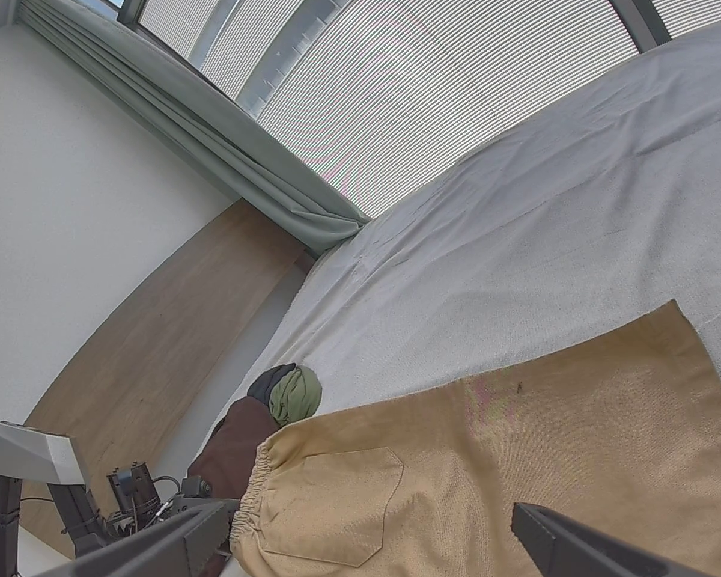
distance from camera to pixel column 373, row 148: 121.7cm
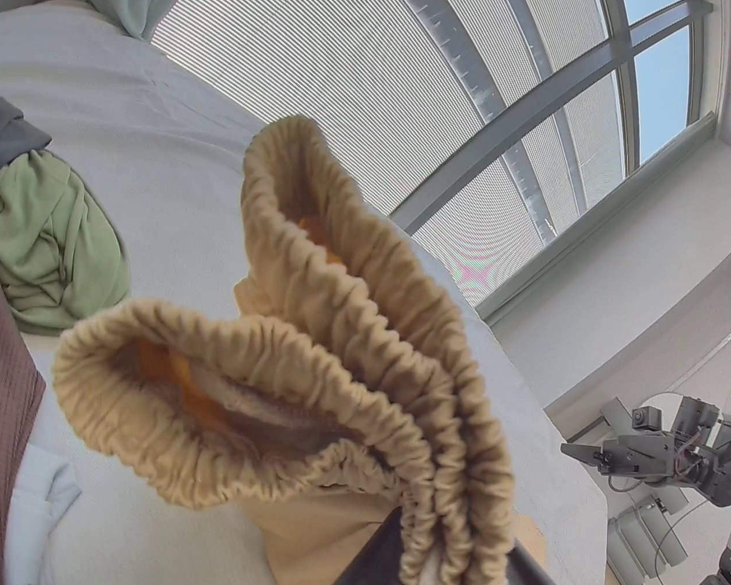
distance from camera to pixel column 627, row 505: 139.9cm
